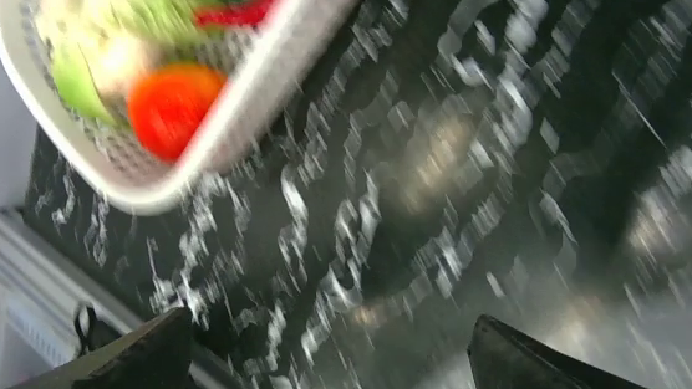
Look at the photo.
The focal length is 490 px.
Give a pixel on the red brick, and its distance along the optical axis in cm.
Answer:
I can't spot any red brick.
Point to the red round fruit, then give the depth in cm.
Answer:
174,107, 31.5 centimeters
